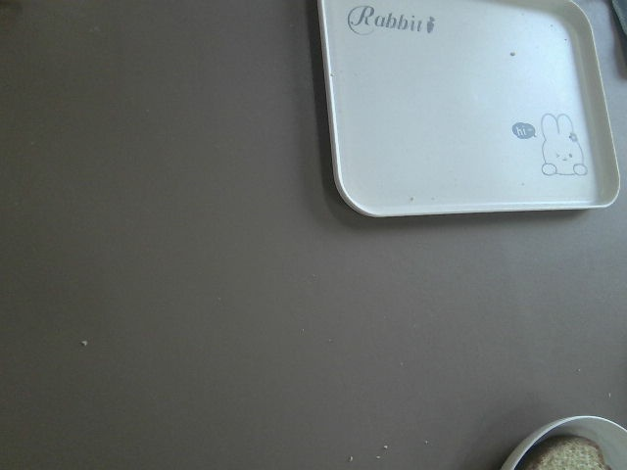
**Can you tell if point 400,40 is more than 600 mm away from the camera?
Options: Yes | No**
No

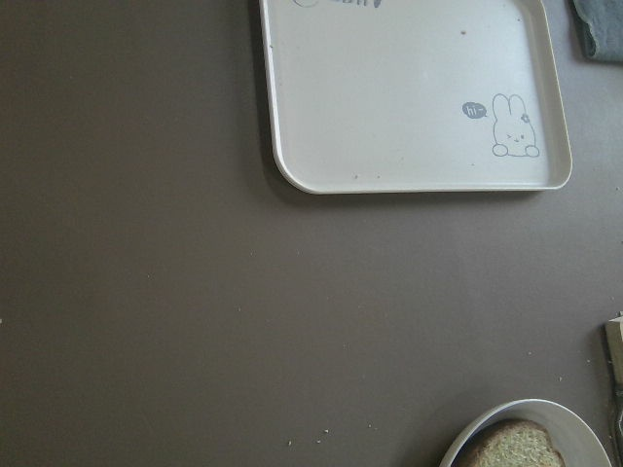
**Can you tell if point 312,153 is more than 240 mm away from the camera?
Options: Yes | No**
Yes

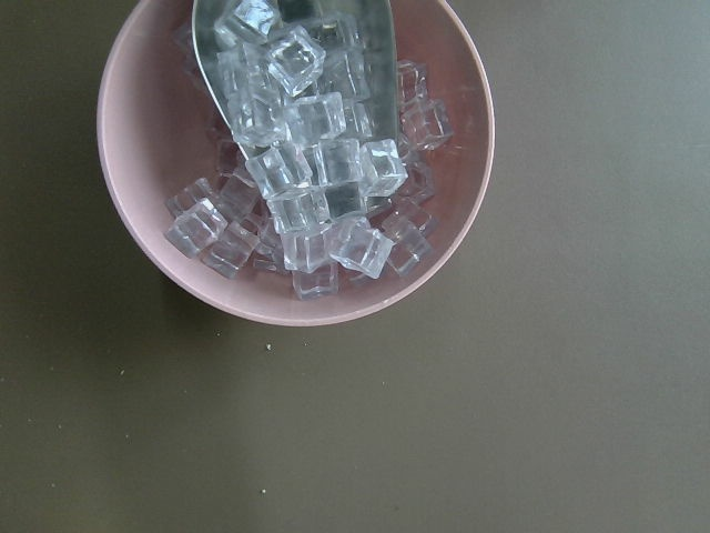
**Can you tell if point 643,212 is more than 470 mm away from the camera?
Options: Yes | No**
No

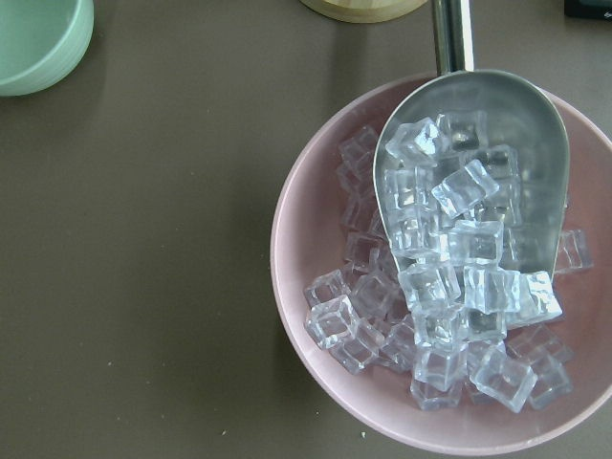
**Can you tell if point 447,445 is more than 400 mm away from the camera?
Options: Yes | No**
No

